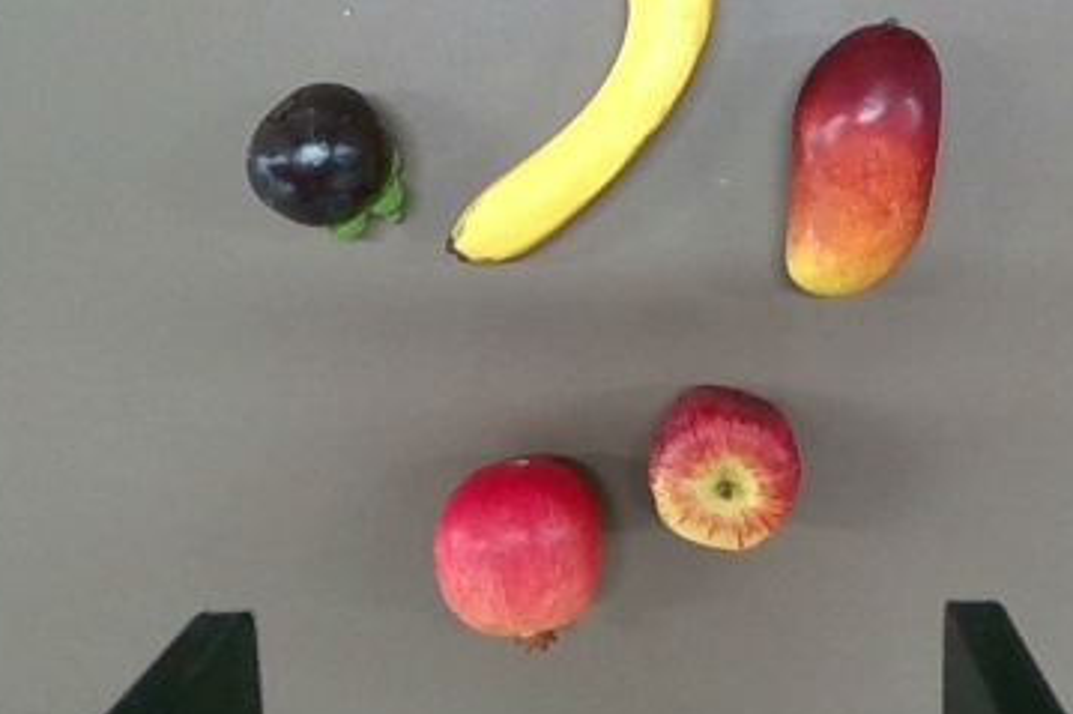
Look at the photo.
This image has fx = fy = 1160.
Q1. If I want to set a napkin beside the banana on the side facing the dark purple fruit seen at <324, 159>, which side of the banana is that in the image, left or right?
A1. left

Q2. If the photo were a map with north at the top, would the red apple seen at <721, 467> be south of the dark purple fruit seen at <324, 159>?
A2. yes

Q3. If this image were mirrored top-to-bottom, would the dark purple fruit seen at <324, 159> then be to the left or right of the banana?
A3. left

